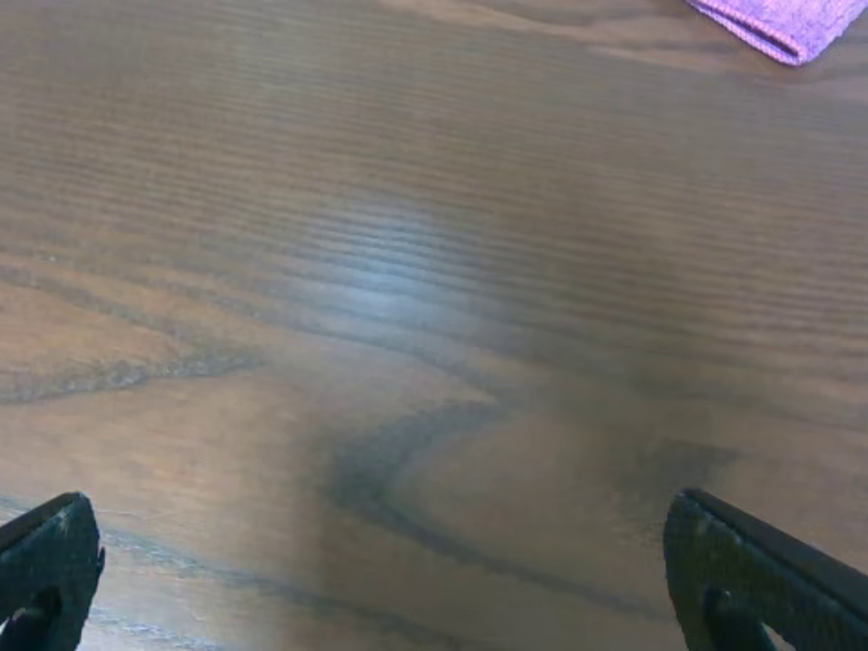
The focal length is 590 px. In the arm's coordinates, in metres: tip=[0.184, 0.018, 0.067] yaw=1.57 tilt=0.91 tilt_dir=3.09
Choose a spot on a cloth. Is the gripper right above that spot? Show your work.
Cloth: at (789, 28)
Where the gripper would land: (352, 575)
Error right in the image ≈ 0.197 m
Error up in the image ≈ 0.235 m
Image right, in the arm's axes = (cos(yaw), sin(yaw)) = (cos(1.57), sin(1.57)) = (0.001, 1.000)
Image up, in the arm's axes = (-sin(yaw), cos(yaw)) = (-1.000, 0.001)
Move = error right · image right + error up · image up = 0.197 · (0.001, 1.000) + 0.235 · (-1.000, 0.001) = (-0.235, 0.197) m
Target = tip + move = (0.184, 0.018) + (-0.235, 0.197) = (-0.051, 0.215) m
Length of the move = √((-0.235)² + 0.197²) = 0.307 m
Lined up (within 0.02 m)? 0.307 ≥ 0.02, so no
